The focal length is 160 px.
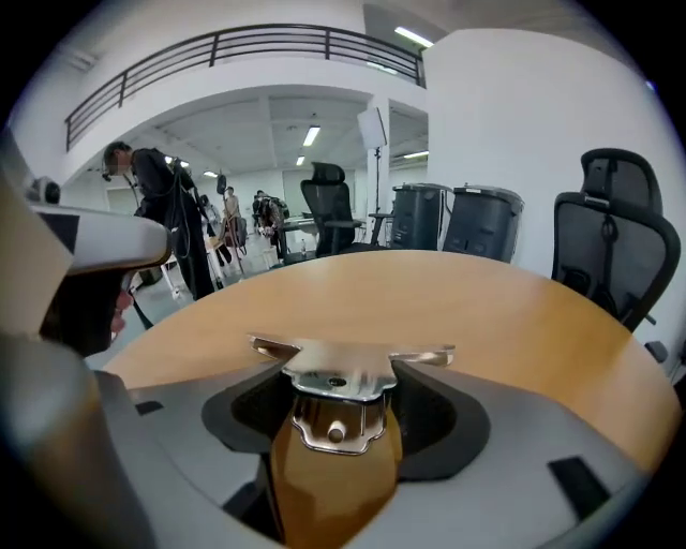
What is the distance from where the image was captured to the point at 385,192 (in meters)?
2.121

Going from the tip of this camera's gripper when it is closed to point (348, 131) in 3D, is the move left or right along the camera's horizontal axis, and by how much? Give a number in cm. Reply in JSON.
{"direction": "right", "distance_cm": 19.9}

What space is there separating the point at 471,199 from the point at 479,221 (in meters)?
0.208

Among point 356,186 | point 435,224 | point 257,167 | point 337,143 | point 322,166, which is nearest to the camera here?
point 322,166

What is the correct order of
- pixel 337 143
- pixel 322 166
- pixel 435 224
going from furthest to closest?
pixel 337 143 > pixel 435 224 > pixel 322 166

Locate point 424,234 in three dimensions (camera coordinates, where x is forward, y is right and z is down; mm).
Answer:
(1821, 1031, -570)

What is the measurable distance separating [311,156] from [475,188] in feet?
16.735

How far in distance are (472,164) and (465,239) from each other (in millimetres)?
1250

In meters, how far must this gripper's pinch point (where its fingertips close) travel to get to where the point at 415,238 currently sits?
2.047

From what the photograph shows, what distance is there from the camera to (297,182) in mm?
5095

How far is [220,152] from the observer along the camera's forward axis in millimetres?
2979

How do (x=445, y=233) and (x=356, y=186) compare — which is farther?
(x=356, y=186)

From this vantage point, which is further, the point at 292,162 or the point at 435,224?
the point at 292,162

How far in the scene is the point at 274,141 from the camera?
3135 mm

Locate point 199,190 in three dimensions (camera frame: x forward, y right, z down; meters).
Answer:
(3.657, -4.333, -2.780)

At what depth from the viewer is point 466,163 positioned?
154.6cm

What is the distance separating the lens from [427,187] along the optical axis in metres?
1.574

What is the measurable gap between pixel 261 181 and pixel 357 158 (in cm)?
348.1

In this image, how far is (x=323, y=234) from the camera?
1317 mm

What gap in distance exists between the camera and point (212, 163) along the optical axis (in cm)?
340.8

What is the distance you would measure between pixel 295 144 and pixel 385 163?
3116 mm

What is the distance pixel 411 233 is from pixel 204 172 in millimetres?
5714

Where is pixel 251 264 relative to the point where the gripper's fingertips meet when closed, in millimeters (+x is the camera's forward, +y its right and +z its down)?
(3106, -1914, -404)

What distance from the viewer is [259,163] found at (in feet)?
13.962

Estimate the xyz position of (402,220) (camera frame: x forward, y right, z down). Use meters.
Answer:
(1.975, 0.805, -0.790)

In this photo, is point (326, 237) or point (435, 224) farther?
point (435, 224)
